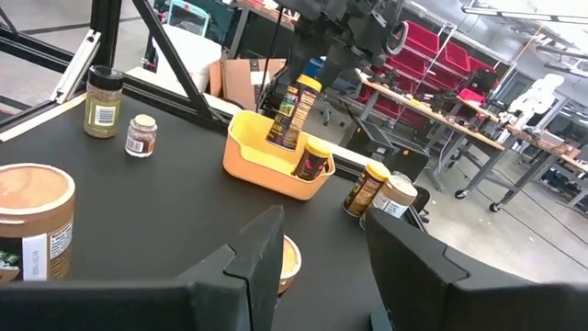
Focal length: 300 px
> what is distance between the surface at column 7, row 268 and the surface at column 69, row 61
approx. 53.2 cm
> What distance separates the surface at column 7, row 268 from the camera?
approx. 22.3 cm
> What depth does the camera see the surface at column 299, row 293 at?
approx. 38.6 cm
